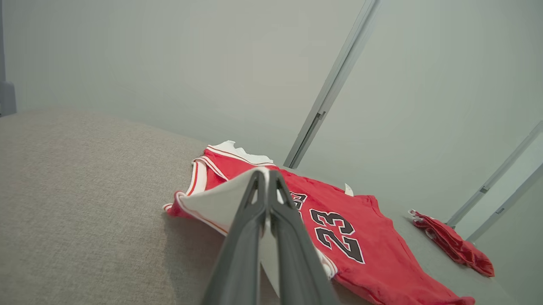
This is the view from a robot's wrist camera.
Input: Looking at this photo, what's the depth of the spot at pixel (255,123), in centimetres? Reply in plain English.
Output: Close to 77.7 cm.
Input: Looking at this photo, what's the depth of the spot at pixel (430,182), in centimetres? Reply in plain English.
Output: Close to 100.8 cm.
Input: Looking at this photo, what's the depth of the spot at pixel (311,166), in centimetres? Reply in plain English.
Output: Close to 90.6 cm.
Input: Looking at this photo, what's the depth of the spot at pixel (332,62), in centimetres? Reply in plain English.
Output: Close to 70.9 cm.
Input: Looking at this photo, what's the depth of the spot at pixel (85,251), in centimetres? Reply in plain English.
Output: Close to 18.2 cm.
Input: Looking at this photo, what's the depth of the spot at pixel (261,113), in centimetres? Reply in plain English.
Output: Close to 76.3 cm.
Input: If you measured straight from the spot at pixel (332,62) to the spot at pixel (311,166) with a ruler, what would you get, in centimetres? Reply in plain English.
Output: The distance is about 41.5 cm.
